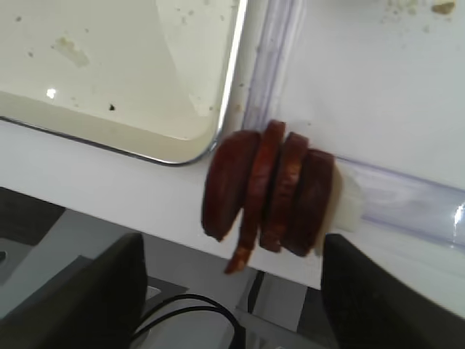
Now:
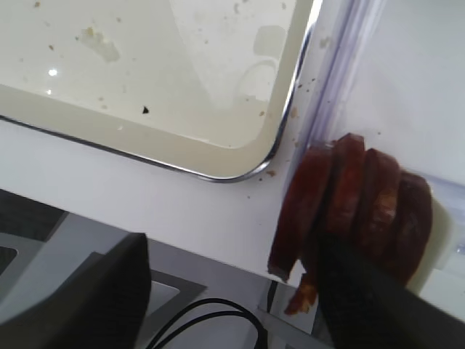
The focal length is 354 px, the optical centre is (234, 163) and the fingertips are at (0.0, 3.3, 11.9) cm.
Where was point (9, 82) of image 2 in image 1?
out of view
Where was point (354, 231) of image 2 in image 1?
[270, 195]
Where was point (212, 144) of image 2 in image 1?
[170, 136]
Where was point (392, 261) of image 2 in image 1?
[301, 219]
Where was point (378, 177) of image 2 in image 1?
[288, 151]
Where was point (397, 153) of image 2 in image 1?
[324, 141]
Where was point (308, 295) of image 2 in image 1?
[243, 256]
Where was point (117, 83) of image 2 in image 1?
[87, 84]
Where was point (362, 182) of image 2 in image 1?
[276, 156]
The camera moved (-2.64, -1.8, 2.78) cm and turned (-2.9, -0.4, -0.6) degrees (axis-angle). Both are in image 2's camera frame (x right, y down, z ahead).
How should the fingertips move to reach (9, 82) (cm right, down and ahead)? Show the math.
Same point in image 1: out of view, so can't triangulate
Depth by eye ~ 20.5 cm
Right of the camera ~ -12.9 cm
Down from the camera ~ -4.6 cm
From the fingertips = (right, down, depth) - fingertips = (-12.9, -4.6, 20.5) - (0.0, 3.3, 11.9) = (-12.9, -7.9, 8.6) cm
Is that point where the fingertips would close? no
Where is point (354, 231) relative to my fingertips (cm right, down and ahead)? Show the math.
Same point in image 1: (270, 195)
Lens distortion: small
Corrected for the turn = (270, 195) rotated by (2.9, 0.4, 0.6) degrees = (272, 177)
Parallax in x = 272 - 354 = -82 px
Pixels from centre = 272 - 234 = 38 px
Depth = (focal length * move right - pixels from centre * move ahead) / parallax = (354 * (-2.64) - 38 * 2.78) / (-82) = (-934.56 - 105.64) / (-82) = -1040.2 / (-82) = 12.7 cm
Right of the camera = (x - centre x) * depth / focal length = (354 - 234) * 12.7 / 354 = 4.3 cm
Down from the camera = (y - centre y) * depth / focal length = (231 - 163) * 12.7 / 354 = 2.4 cm
From the fingertips = (right, down, depth) - fingertips = (4.3, 2.4, 12.7) - (0.0, 3.3, 11.9) = (4.3, -0.9, 0.8) cm
Is that point where the fingertips would close? maybe
